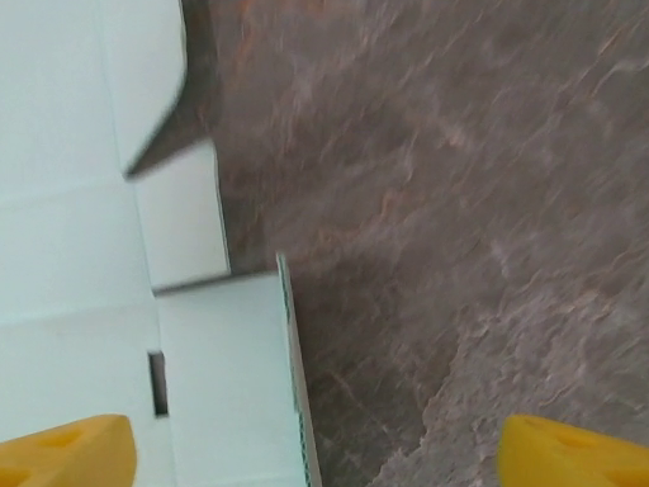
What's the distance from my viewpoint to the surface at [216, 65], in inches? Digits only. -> 6.5
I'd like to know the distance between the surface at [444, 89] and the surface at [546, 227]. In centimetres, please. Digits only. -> 5.4
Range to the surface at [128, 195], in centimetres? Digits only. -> 16.3
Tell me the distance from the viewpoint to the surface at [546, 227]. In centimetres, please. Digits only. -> 15.5
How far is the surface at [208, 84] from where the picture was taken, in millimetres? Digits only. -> 166
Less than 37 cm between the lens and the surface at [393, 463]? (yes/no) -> Yes.
